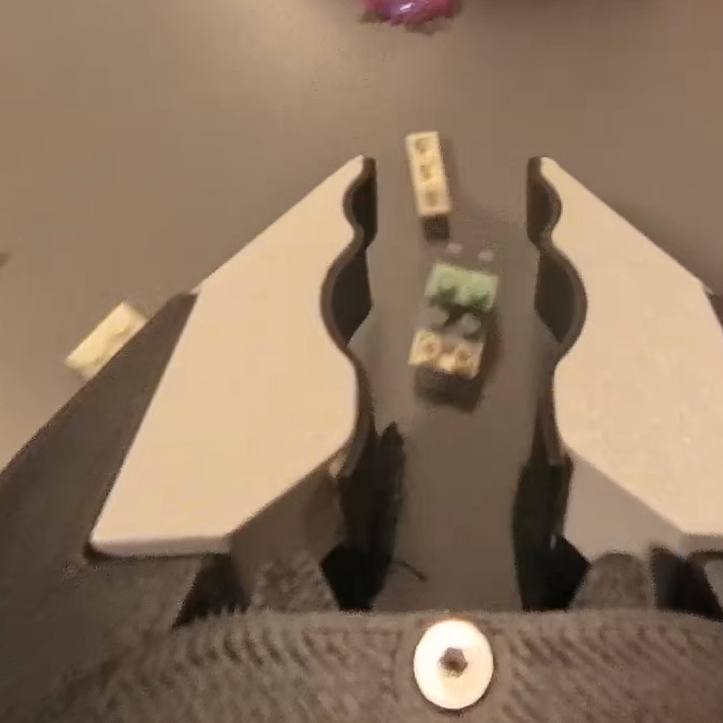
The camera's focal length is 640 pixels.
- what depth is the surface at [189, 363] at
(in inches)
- Around 3.5 inches.
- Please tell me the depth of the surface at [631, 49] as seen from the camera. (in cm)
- It's about 17.3 centimetres away.
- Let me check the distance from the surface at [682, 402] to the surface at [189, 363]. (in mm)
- Approximately 62 millimetres.
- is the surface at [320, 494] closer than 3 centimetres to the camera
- No.
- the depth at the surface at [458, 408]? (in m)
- 0.158 metres, roughly.
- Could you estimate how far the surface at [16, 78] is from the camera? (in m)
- Approximately 0.181 metres.
